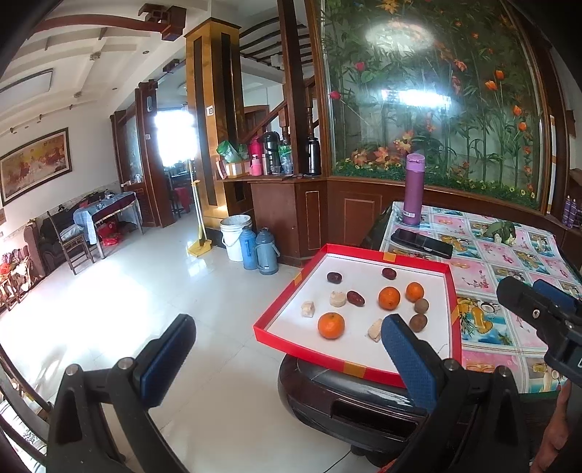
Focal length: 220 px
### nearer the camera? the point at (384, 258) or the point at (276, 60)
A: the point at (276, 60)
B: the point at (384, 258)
B: the point at (384, 258)

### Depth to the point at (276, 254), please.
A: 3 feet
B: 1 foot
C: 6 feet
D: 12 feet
C: 6 feet

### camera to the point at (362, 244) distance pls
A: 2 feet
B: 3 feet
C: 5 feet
A: 2 feet

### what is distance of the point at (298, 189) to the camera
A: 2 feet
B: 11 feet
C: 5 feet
C: 5 feet

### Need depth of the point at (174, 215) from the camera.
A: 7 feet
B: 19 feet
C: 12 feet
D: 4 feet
C: 12 feet

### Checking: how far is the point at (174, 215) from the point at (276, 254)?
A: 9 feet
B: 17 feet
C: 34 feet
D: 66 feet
A: 9 feet

